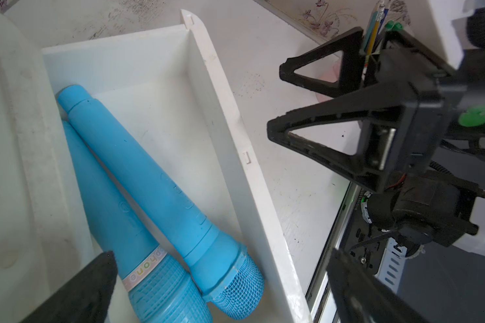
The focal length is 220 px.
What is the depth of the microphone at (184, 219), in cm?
17.7
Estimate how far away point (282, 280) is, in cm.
15.4
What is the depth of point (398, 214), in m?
0.315
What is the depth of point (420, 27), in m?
0.140
